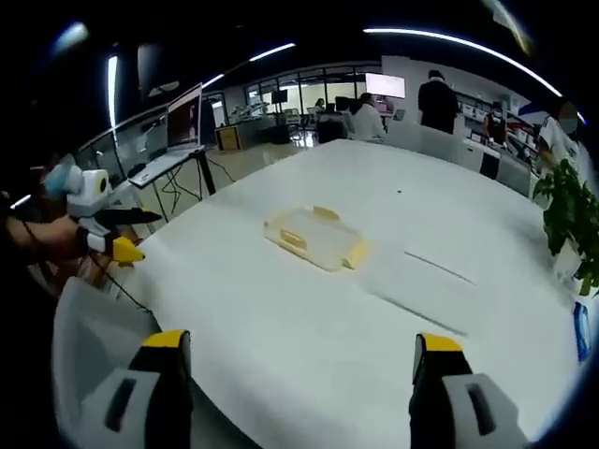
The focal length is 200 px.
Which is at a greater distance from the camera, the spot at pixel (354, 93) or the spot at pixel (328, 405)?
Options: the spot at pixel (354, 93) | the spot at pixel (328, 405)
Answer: the spot at pixel (354, 93)
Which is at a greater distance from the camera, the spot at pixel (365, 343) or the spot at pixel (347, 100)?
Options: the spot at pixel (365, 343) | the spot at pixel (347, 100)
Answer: the spot at pixel (347, 100)
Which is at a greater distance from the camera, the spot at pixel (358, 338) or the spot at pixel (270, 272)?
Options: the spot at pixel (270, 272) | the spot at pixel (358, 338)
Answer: the spot at pixel (270, 272)
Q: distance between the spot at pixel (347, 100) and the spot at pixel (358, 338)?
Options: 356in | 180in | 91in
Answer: 180in
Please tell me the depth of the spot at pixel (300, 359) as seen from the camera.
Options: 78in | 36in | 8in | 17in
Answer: 8in
